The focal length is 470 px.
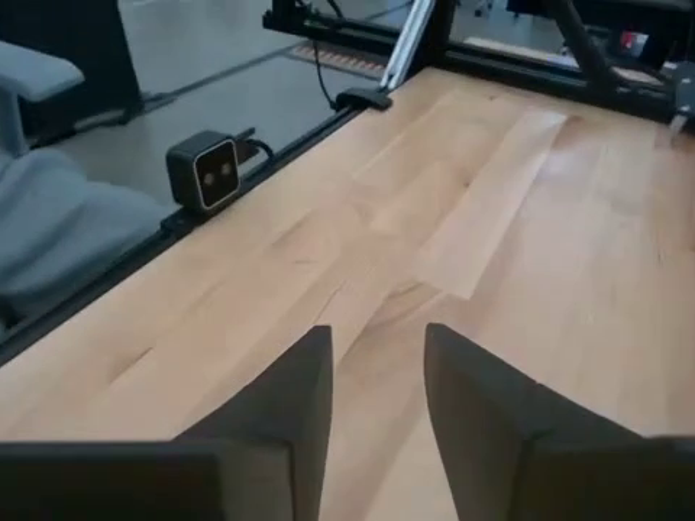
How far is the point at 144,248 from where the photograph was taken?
32.1 centimetres

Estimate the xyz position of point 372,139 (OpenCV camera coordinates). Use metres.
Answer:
(0.025, -0.119, 0.466)

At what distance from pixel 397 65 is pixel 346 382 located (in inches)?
17.55

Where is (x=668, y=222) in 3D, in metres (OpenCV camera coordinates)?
(0.262, -0.031, 0.389)

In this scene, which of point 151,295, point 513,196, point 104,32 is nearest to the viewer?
point 151,295

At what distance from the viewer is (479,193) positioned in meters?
0.41

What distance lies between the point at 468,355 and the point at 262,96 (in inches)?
98.81

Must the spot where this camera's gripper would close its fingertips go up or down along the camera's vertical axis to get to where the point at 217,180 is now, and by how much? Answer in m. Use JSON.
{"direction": "up", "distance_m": 0.077}

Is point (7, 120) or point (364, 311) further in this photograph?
point (7, 120)

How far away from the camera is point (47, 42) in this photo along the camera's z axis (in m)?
1.84

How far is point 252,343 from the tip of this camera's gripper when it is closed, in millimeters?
172

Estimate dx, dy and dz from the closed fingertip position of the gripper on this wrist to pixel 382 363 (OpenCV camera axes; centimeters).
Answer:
(1.1, 3.8, 15.3)

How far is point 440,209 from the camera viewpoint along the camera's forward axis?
382 mm

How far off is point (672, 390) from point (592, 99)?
0.42m

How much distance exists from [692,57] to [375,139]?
66.6cm

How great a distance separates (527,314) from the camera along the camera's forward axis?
0.30 metres

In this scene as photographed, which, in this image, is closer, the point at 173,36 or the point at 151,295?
the point at 151,295

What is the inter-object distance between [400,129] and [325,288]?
0.25 metres

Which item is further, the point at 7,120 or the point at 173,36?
the point at 173,36

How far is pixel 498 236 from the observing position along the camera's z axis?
35.9 cm

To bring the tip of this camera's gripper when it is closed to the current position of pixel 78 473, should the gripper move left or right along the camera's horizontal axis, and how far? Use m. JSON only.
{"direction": "left", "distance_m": 0.028}

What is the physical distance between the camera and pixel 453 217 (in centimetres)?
37.4

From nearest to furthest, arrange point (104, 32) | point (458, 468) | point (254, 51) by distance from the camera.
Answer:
1. point (458, 468)
2. point (104, 32)
3. point (254, 51)

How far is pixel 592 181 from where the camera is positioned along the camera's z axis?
17.03 inches

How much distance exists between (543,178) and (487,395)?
40.0 centimetres

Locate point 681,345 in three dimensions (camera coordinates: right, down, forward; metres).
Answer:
(0.203, 0.051, 0.288)

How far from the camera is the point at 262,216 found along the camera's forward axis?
35.9 centimetres
